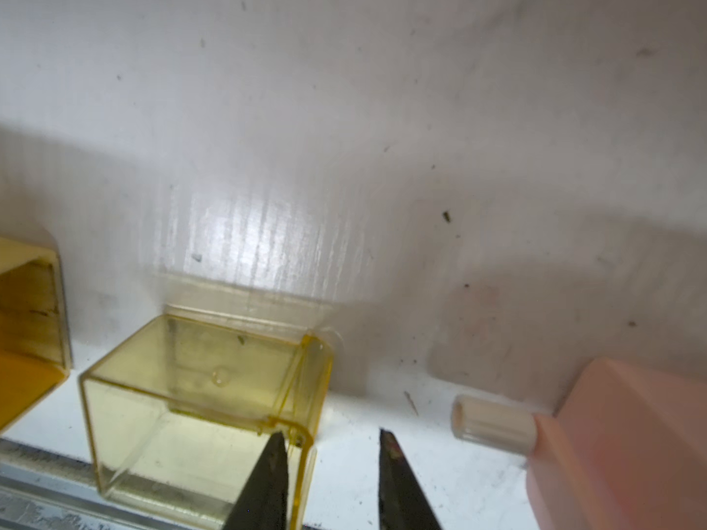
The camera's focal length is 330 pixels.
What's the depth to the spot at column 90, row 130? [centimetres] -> 8.2 cm
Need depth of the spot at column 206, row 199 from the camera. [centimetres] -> 8.9 cm
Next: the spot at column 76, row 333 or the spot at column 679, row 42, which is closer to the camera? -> The spot at column 679, row 42
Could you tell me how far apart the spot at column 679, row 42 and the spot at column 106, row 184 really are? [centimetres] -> 14.3 cm
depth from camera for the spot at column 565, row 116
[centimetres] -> 8.4 cm
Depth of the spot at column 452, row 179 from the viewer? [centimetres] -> 8.9 cm
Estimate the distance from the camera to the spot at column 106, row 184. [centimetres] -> 8.7 cm
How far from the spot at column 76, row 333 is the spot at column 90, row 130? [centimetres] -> 6.4 cm
